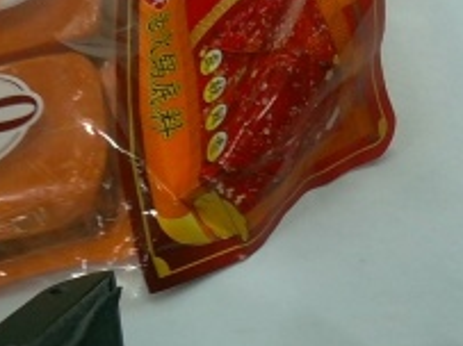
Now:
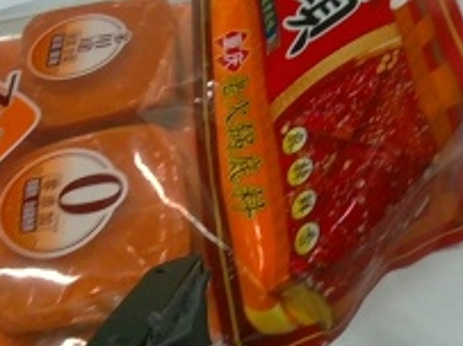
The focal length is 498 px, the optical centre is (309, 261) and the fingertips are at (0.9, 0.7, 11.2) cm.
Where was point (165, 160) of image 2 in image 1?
[83, 84]
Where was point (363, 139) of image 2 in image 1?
[269, 47]
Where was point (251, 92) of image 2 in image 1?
[173, 24]
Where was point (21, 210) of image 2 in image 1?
out of view
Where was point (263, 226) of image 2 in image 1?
[179, 143]
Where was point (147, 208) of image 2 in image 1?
[62, 127]
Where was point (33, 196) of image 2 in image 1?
out of view
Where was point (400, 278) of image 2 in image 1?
[320, 196]
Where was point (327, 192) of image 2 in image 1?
[236, 101]
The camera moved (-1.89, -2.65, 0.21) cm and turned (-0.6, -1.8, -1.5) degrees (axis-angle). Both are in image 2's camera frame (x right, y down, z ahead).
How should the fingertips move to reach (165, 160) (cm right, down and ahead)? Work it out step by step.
In image 1: (83, 84)
Lens distortion: small
With the camera's turn undone = (83, 84) rotated by (0.6, 1.8, 1.5) degrees = (105, 75)
Shift in y = 75 - 160 = -85 px
Pixels from centre = 75 - 261 = -186 px
Depth = (focal length · move down - pixels from centre · move ahead) / shift = (498 · (-2.65) - (-186) · 0.21) / (-85) = (-1319.7 - (-39.06)) / (-85) = -1280.64 / (-85) = 15.1 cm
Right of the camera = (x - centre x) · depth / focal length = (165 - 309) · 15.1 / 498 = -4.4 cm
Down from the camera = (y - centre y) · depth / focal length = (160 - 261) · 15.1 / 498 = -3.1 cm
Offset = (right, down, depth) - fingertips = (-4.4, -3.1, 15.1) - (0.9, 0.7, 11.2) = (-5.3, -3.8, 3.9) cm
Between the fingers? no
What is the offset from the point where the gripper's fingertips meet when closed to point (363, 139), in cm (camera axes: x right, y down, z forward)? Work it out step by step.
In image 1: (269, 47)
Lens distortion: small
With the camera's turn undone = (269, 47) rotated by (0.6, 1.8, 1.5) degrees = (290, 40)
Shift in y = 40 - 139 = -99 px
Pixels from centre = 40 - 261 = -221 px
Depth = (focal length · move down - pixels from centre · move ahead) / shift = (498 · (-2.65) - (-221) · 0.21) / (-99) = (-1319.7 - (-46.41)) / (-99) = -1273.29 / (-99) = 12.9 cm
Right of the camera = (x - centre x) · depth / focal length = (363 - 309) · 12.9 / 498 = 1.4 cm
Down from the camera = (y - centre y) · depth / focal length = (139 - 261) · 12.9 / 498 = -3.2 cm
Offset = (right, down, depth) - fingertips = (1.4, -3.2, 12.9) - (0.9, 0.7, 11.2) = (0.5, -3.9, 1.7) cm
Between the fingers? no
